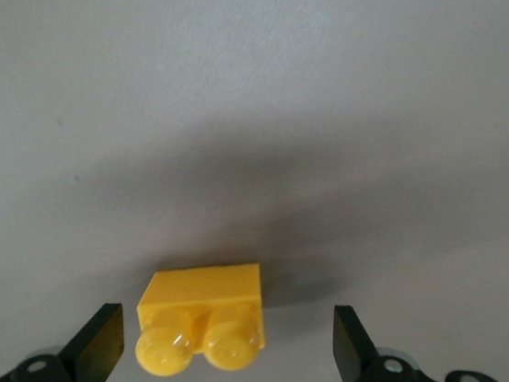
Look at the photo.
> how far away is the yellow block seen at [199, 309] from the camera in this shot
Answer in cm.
17.7 centimetres
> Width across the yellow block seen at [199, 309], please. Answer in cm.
6.0 centimetres
